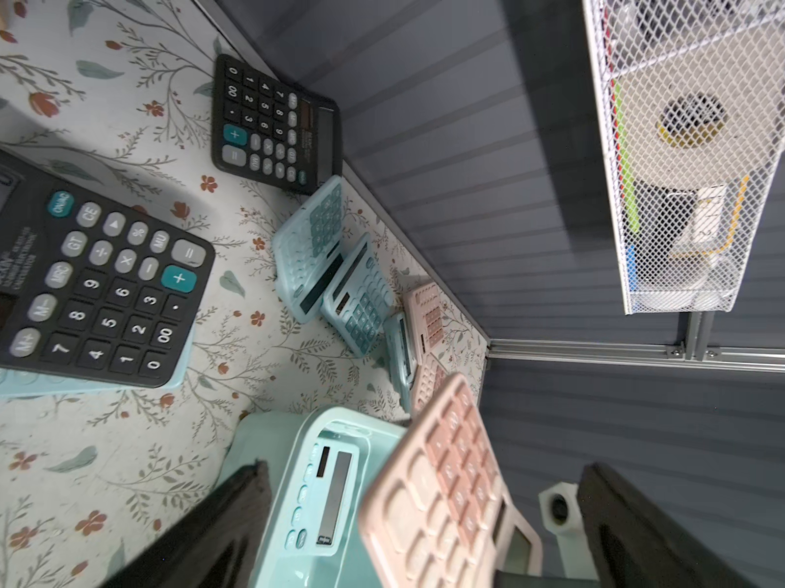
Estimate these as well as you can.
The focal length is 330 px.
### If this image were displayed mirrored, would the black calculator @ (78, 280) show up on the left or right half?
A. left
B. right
B

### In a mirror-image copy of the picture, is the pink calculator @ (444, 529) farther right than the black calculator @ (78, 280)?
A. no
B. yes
A

